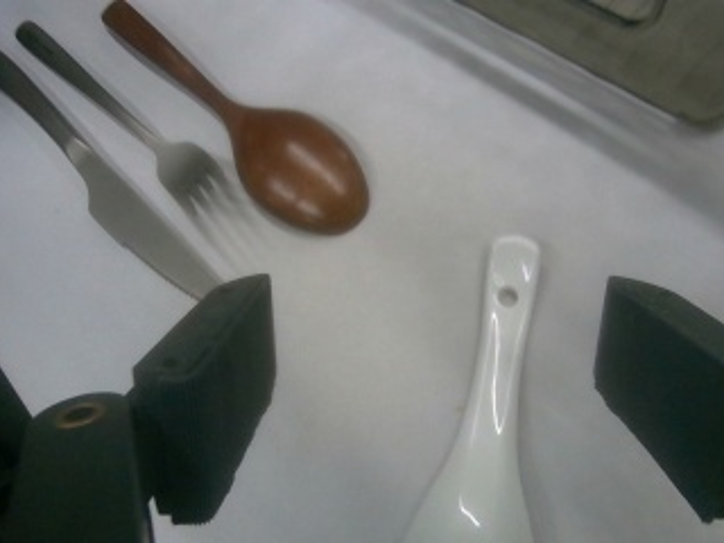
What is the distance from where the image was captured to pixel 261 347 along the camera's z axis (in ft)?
0.31

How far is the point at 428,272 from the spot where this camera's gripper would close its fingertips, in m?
0.07

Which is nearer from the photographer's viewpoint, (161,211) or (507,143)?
(507,143)

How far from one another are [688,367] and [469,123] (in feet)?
0.44

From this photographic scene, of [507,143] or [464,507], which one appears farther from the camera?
[507,143]

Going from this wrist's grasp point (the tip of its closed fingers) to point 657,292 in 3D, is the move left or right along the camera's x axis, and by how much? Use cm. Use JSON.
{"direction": "right", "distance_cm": 4.0}

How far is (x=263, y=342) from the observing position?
0.10m

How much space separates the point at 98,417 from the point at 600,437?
0.14 metres

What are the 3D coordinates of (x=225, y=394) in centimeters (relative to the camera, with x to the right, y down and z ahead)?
(-2.1, 1.9, 7.7)

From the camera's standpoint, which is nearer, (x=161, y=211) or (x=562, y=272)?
(x=562, y=272)

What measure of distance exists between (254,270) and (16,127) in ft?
0.52

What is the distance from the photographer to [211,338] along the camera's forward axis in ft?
0.25

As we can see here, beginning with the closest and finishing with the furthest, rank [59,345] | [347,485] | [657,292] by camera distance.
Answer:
1. [657,292]
2. [347,485]
3. [59,345]

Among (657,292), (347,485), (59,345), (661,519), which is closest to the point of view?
(657,292)

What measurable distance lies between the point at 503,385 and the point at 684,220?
3.18 inches

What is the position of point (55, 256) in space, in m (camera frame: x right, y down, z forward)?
(-0.136, -0.007, 0.225)

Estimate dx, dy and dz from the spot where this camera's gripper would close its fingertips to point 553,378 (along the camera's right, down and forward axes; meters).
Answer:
(0.047, 0.026, 0.044)

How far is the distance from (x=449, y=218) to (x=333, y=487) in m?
0.10

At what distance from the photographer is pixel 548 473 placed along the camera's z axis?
0.15m

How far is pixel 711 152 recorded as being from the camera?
0.16m

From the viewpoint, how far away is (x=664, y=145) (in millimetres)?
163

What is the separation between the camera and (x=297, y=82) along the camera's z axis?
21.3 centimetres

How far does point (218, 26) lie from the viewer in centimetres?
23.4

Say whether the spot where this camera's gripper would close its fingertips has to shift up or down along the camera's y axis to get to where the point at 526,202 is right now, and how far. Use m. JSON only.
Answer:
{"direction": "up", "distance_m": 0.033}

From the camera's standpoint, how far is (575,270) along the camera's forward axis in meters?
0.16

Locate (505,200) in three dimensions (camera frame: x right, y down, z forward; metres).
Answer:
(0.052, -0.026, 0.174)

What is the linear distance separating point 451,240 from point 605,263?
52 millimetres
